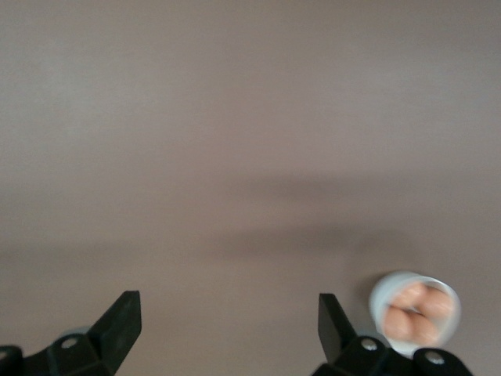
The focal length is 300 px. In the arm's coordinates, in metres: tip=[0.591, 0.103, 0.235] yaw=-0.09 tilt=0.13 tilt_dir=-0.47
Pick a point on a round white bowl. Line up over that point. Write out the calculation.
Round white bowl: at (376, 301)
Where the gripper would land: (220, 204)
Gap right in the image ~ 0.223 m
Gap up in the image ~ -0.153 m
Image right, in the arm's axes = (cos(yaw), sin(yaw)) = (cos(-0.09), sin(-0.09)) = (0.996, -0.090)
Image up, in the arm's axes = (-sin(yaw), cos(yaw)) = (0.090, 0.996)
Move = gap right * image right + gap up * image up = 0.223 * (0.996, -0.090) + (-0.153) * (0.090, 0.996) = (0.208, -0.172) m
Goal = tip + move = (0.591, 0.103) + (0.208, -0.172) = (0.799, -0.069) m
Length of the move = sqrt(0.208**2 + (-0.172)**2) = 0.270 m
Lined up already (within 0.02 m)? 0.270 >= 0.02, so no
